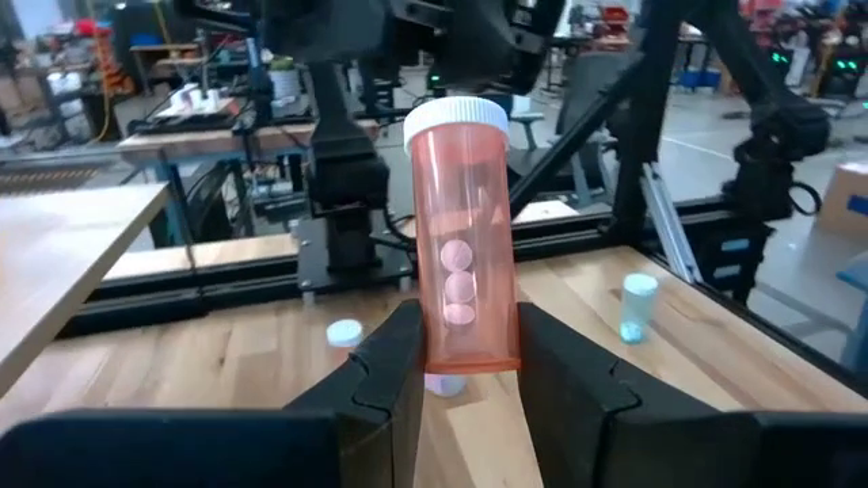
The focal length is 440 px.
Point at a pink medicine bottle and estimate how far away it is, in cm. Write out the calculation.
Pixel: (456, 128)
Endpoints: (454, 96), (467, 371)
Size in the image = sqrt((467 - 454)^2 + (371 - 96)^2) = 275 px
Physical size ≈ 6.5 cm
Distance from the camera = focal length * physical size / size in the image = 440 * 6.5 / 275 = 10.4 cm
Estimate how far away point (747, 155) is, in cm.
62.9
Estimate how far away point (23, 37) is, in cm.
429.7
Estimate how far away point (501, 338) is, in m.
0.096
